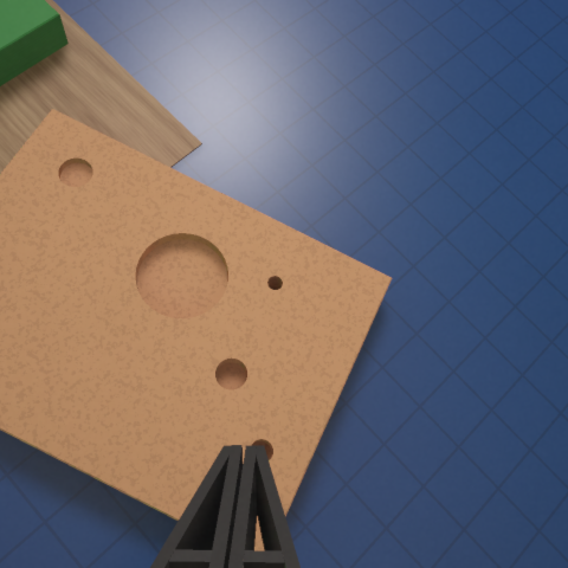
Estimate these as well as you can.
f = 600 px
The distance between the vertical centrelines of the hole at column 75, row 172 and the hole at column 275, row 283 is 8.6 cm.
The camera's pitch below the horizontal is 69 deg.
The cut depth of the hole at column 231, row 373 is 0.7 cm.
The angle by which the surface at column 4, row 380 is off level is 0 deg.
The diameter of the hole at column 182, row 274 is 3.3 cm.
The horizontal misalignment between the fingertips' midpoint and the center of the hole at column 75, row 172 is 12.8 cm.
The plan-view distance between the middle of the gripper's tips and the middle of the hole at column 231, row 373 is 3.7 cm.
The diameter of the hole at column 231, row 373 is 1.1 cm.
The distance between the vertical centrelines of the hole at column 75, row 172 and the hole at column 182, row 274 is 5.7 cm.
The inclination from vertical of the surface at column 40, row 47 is 0 deg.
